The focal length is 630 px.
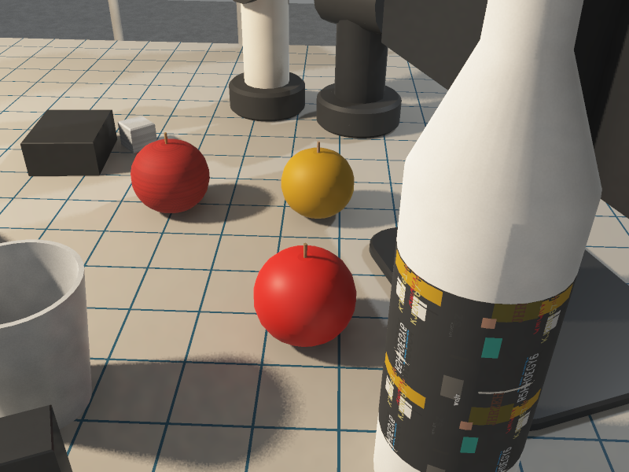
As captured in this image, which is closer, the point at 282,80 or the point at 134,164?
the point at 134,164

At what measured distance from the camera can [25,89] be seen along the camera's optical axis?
0.829 metres

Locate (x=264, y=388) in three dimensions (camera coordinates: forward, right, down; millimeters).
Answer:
(400, -32, 97)

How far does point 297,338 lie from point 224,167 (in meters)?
0.296

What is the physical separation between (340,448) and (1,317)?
0.217 meters

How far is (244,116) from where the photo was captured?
2.470 feet

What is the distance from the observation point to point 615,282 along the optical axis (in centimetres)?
48.1

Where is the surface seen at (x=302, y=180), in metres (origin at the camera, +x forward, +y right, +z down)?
(0.534, -0.010, -0.047)

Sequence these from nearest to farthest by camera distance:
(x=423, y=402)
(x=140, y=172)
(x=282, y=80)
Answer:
(x=423, y=402) < (x=140, y=172) < (x=282, y=80)

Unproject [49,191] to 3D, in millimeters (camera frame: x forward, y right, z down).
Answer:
(605, -255, -43)

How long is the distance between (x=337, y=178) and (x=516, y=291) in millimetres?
314

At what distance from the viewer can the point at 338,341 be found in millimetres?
437

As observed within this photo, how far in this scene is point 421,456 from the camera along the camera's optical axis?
29.9 centimetres

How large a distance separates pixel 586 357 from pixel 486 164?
0.826ft

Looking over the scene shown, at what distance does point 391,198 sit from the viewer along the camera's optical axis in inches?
23.76

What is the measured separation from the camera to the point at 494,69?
0.703 feet

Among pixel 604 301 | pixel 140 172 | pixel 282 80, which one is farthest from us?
pixel 282 80

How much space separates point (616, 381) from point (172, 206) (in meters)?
0.368

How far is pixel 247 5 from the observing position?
2.299 ft

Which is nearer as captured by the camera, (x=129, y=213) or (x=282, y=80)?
(x=129, y=213)

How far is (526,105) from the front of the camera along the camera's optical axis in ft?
0.694

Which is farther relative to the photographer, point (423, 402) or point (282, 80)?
point (282, 80)

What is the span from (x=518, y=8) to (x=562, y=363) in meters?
0.275
